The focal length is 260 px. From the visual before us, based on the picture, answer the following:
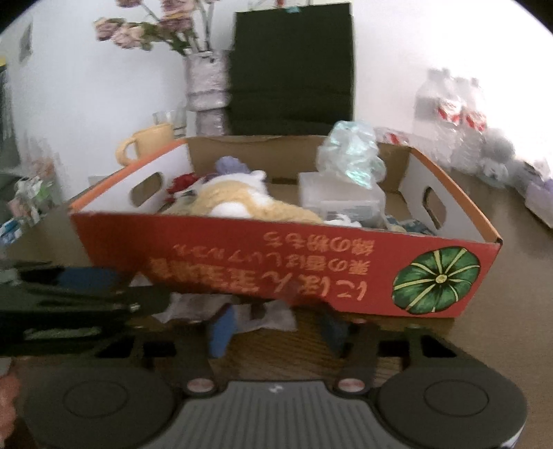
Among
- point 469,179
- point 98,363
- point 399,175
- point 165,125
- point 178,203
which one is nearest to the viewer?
point 98,363

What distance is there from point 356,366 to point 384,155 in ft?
1.011

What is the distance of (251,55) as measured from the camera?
0.418 m

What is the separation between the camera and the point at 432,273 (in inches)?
5.33

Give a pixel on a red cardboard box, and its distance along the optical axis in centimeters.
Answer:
[242,249], 14.7 centimeters

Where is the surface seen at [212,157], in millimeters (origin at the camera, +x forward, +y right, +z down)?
(360, -97, -138)

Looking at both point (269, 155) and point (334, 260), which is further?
point (269, 155)

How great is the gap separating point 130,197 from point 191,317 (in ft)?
0.550

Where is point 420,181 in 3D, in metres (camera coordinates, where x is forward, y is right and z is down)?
(0.264, 0.171, -0.080)

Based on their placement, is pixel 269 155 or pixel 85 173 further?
pixel 85 173

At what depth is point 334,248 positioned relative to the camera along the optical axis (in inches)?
5.29

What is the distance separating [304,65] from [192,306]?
47.2cm

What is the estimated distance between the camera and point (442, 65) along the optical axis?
366 millimetres

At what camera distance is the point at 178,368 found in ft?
0.200

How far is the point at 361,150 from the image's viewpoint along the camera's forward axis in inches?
8.08

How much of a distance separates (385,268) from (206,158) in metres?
0.318

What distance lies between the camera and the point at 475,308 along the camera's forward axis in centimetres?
16.3

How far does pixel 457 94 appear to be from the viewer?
0.369 metres
